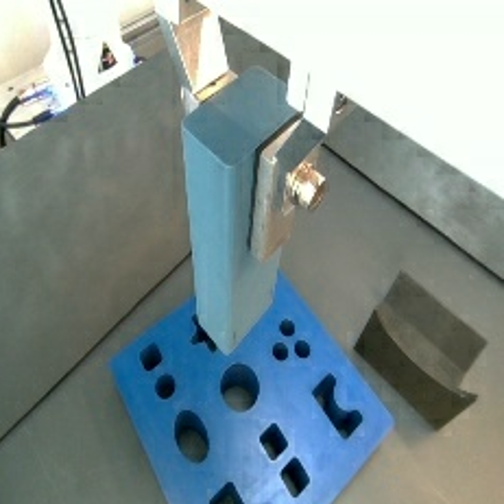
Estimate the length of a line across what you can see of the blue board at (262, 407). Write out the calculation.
Physical span ≈ 22.7 cm
Opposite edges: (161, 485), (340, 349)
Apparent span = √((340 − 161)² + (485 − 349)²) = 225 px
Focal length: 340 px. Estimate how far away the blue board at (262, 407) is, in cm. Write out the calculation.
Depth = focal length × physical span / apparent span = 340 × 22.7 / 225 = 34.3 cm
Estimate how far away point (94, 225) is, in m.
0.430
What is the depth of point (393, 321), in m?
0.468
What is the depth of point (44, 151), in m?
0.388
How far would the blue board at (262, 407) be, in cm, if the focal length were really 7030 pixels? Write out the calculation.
Depth = focal length × physical span / apparent span = 7030 × 22.7 / 225 = 709.2 cm
